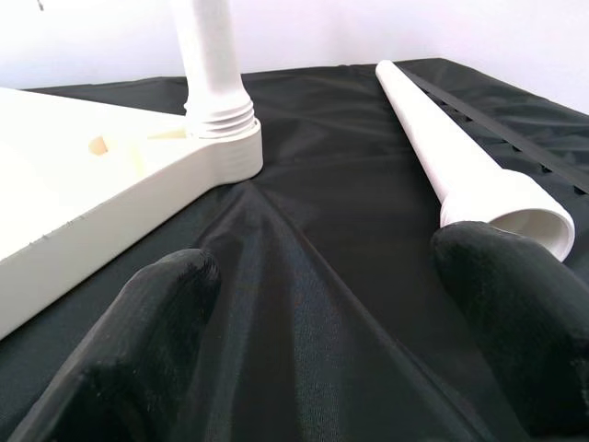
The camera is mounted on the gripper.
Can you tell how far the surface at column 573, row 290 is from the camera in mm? ~63 mm.
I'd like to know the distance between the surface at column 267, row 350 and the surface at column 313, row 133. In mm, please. ~243 mm.
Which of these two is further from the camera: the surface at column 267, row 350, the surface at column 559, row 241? The surface at column 559, row 241.
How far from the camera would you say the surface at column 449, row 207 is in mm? ~180 mm.
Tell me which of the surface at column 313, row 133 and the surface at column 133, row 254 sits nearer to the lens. The surface at column 133, row 254.
